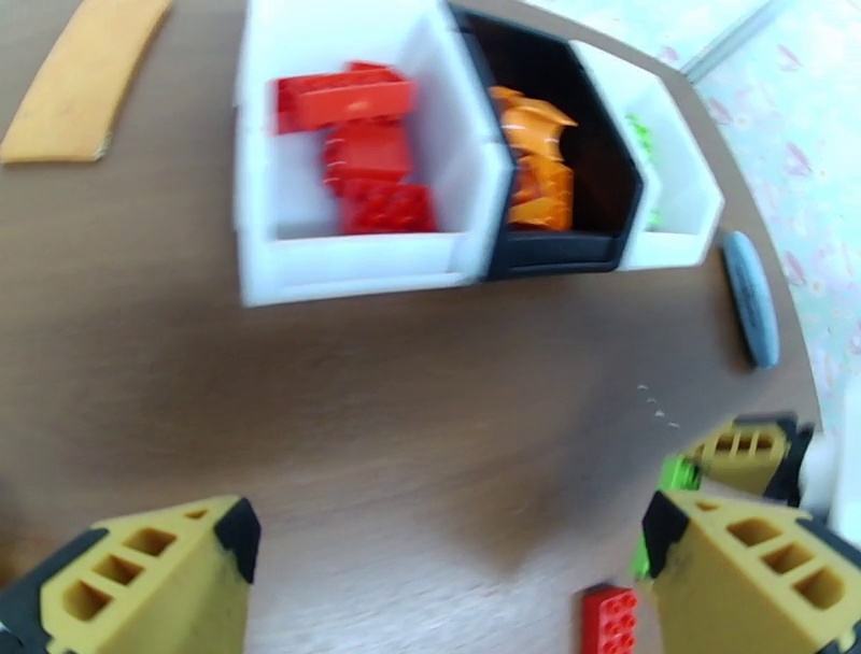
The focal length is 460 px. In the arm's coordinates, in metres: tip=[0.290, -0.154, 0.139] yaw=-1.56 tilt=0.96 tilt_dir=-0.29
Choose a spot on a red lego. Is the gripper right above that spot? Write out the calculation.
Red lego: at (608, 623)
Going straight down, the gripper lands at: (338, 513)
Offset right in the image ≈ 0.164 m
Offset up in the image ≈ -0.084 m
Image right, in the arm's axes = (cos(yaw), sin(yaw)) = (cos(-1.56), sin(-1.56)) = (0.011, -1.000)
Image up, in the arm's axes = (-sin(yaw), cos(yaw)) = (1.000, 0.011)
Move = offset right × image right + offset up × image up = 0.164 × (0.011, -1.000) + (-0.084) × (1.000, 0.011) = (-0.082, -0.165) m
Goal = tip + move = (0.290, -0.154) + (-0.082, -0.165) = (0.208, -0.319) m
Distance to move = √((-0.082)² + (-0.165)²) = 0.184 m
Lined up (within 0.02 m)? 0.184 ≥ 0.02, so no
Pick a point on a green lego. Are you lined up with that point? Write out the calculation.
Green lego: at (679, 475)
Going straight down, the gripper lands at: (338, 513)
Offset right in the image ≈ 0.150 m
Offset up in the image ≈ 0.010 m
Image right, in the arm's axes = (cos(yaw), sin(yaw)) = (cos(-1.56), sin(-1.56)) = (0.011, -1.000)
Image up, in the arm's axes = (-sin(yaw), cos(yaw)) = (1.000, 0.011)
Move = offset right × image right + offset up × image up = 0.150 × (0.011, -1.000) + 0.010 × (1.000, 0.011) = (0.012, -0.150) m
Goal = tip + move = (0.290, -0.154) + (0.012, -0.150) = (0.302, -0.304) m
Distance to move = √(0.012² + (-0.150)²) = 0.150 m
Lined up (within 0.02 m)? 0.150 ≥ 0.02, so no
